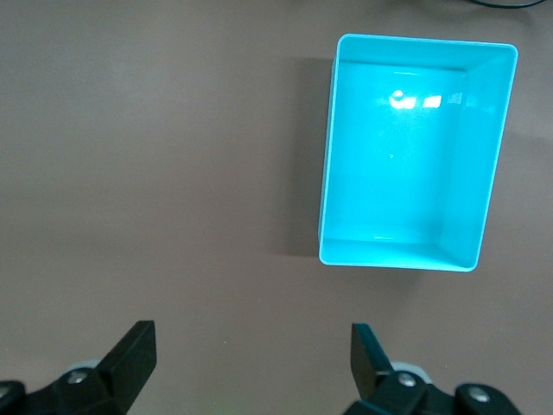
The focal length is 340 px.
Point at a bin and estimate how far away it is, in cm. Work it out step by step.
Position in the image: (483, 155)
Endpoints: (407, 267), (426, 38)
Span in pixels = √((426 − 407)² + (267 − 38)²) = 230 px
Physical span ≈ 31.9 cm
Depth = focal length × physical span / span in pixels = 340 × 31.9 / 230 = 47.2 cm
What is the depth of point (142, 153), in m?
0.57
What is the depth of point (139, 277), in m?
0.61
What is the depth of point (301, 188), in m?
0.58
